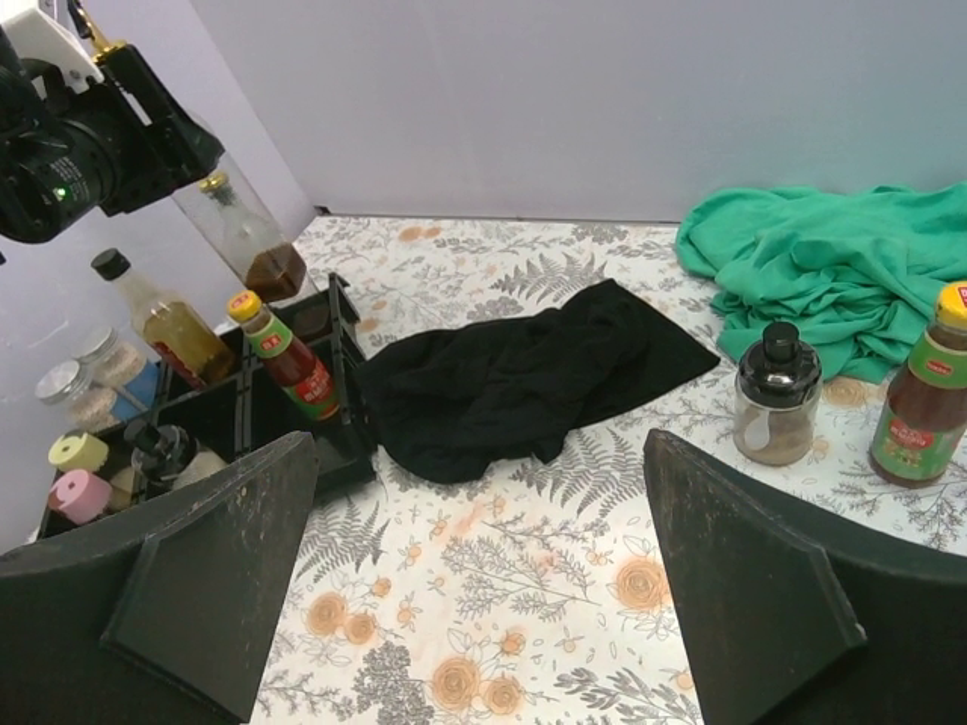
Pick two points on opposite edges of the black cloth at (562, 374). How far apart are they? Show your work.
True size ~ 35.7 cm
Edge pixels: (375, 428), (692, 338)
Apparent size = sqrt((692 - 375)**2 + (428 - 338)**2) = 330 px
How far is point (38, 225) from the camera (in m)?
0.37
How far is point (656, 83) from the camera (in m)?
0.68
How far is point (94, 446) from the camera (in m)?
0.66
